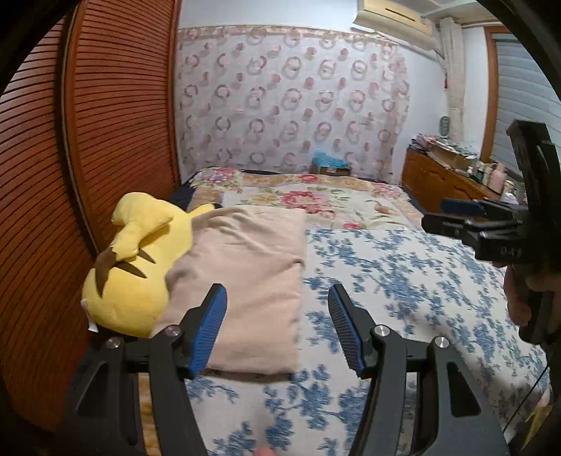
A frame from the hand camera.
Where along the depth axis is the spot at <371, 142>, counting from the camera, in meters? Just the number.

1.844

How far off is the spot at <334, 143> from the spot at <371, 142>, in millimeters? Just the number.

378

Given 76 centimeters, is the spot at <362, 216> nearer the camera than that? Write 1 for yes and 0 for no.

0

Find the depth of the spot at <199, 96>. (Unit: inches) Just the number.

63.1

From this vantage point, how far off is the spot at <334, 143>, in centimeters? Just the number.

189.4

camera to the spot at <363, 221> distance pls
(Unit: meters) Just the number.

0.964

